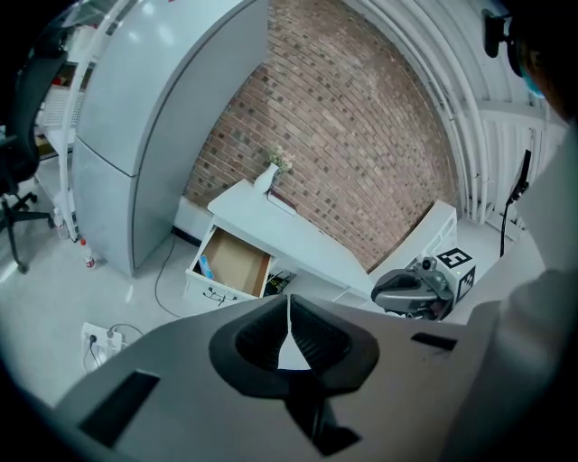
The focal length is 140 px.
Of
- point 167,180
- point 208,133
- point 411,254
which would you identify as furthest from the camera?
point 411,254

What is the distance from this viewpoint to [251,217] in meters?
0.57

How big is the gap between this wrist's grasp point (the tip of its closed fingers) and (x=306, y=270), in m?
0.56

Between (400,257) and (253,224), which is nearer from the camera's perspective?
(253,224)

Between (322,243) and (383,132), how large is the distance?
3.572 ft

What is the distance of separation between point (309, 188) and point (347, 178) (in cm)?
34.0

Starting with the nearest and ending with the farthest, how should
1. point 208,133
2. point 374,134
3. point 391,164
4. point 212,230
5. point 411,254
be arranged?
point 212,230, point 208,133, point 374,134, point 391,164, point 411,254

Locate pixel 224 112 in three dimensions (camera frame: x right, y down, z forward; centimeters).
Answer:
(-44.8, -81.9, 70.9)

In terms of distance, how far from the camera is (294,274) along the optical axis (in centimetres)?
137.4

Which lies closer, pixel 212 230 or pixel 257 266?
pixel 212 230

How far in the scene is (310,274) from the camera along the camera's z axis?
1202 mm

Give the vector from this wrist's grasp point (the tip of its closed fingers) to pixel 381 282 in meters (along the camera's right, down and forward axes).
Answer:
(0.141, 0.031, 0.081)

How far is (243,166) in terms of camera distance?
0.92m

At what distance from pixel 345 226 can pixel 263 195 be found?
85.8 centimetres

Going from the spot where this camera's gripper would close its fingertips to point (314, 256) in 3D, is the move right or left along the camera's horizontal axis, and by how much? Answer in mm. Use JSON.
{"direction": "right", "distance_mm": 124}

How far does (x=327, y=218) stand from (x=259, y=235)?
87.0 cm

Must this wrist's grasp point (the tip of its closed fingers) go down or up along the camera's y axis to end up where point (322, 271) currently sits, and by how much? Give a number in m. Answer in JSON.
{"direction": "down", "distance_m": 0.141}

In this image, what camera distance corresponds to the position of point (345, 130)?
86.1 centimetres

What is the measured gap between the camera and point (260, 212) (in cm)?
67.6

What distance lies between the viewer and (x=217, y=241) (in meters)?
0.63

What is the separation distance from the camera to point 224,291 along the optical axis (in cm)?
45.3

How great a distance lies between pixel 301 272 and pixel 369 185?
106.1cm

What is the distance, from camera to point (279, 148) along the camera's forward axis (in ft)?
2.66

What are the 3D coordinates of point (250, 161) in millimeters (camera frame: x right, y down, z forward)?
(-284, -505, 911)

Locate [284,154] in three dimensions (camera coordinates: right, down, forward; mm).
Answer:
(-31, -494, 813)

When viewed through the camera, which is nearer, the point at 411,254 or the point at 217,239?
the point at 217,239

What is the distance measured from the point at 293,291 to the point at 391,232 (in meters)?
1.34
